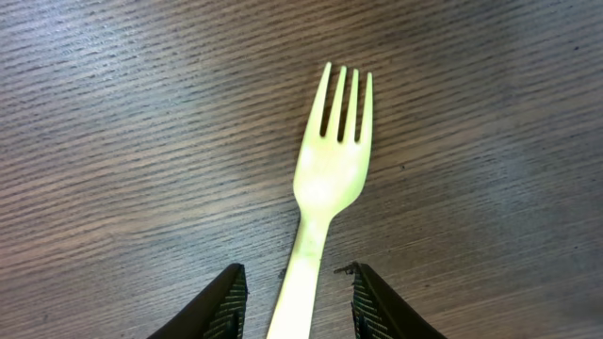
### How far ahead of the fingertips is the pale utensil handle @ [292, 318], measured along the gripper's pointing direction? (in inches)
1.0 in

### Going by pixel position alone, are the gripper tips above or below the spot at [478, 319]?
above

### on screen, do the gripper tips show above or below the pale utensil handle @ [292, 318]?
above

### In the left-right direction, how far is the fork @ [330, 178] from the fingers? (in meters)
0.011 m to the right

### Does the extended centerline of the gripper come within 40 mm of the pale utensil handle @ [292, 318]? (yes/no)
no

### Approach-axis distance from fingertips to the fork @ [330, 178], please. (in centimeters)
3.1 cm

